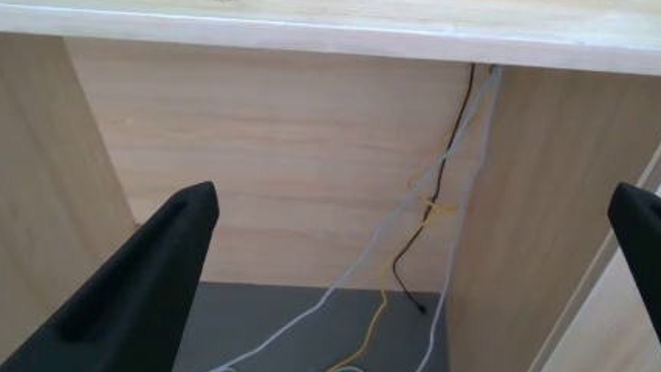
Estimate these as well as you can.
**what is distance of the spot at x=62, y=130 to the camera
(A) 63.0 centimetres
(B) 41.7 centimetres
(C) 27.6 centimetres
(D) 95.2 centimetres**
D

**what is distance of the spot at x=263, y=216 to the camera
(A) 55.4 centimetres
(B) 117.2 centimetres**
B

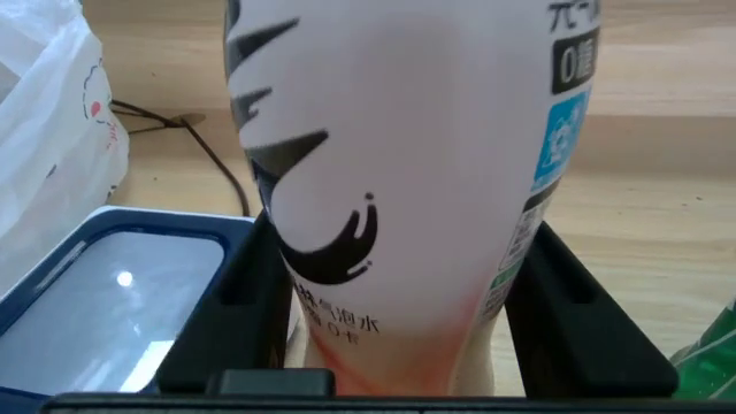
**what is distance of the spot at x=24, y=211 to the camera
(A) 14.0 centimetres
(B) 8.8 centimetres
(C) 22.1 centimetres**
C

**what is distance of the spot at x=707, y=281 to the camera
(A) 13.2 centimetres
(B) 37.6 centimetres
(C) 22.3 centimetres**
C

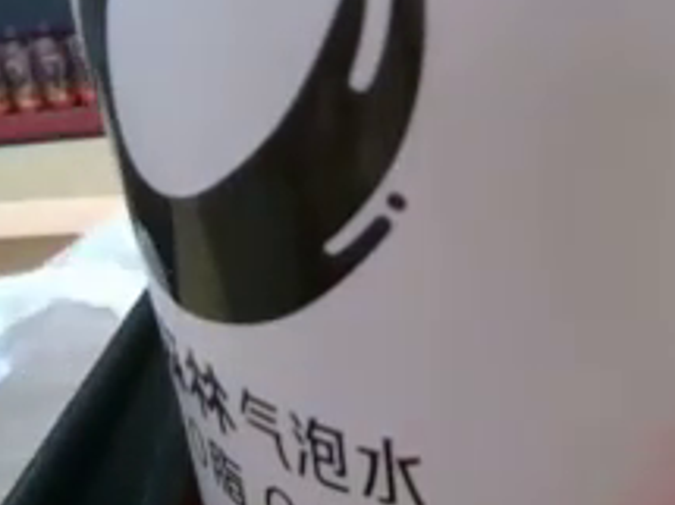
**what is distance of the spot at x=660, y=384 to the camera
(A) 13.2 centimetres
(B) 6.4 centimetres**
B

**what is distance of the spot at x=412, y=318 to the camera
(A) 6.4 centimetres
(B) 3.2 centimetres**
A

